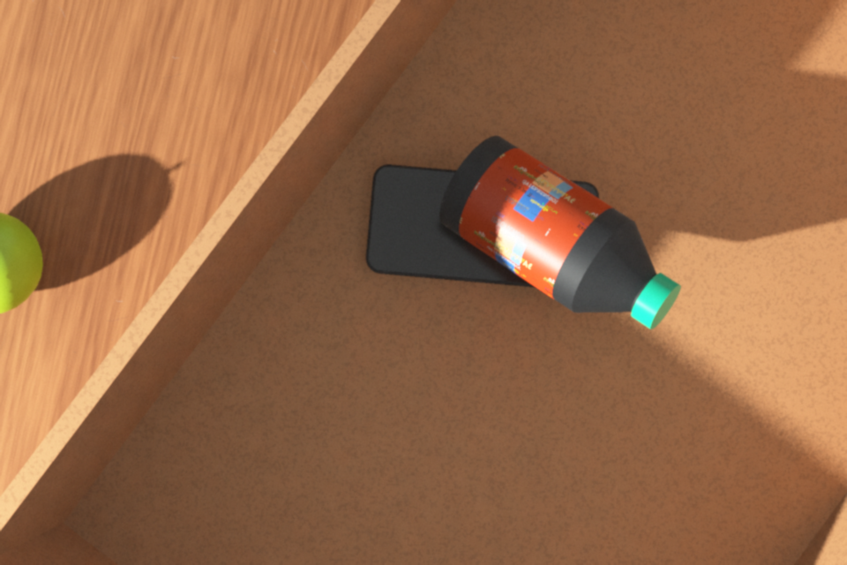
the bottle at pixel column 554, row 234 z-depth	74 cm
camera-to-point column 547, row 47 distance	83 cm
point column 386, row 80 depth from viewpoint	80 cm
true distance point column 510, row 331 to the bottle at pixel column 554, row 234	11 cm
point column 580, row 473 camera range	82 cm
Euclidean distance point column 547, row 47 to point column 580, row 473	27 cm
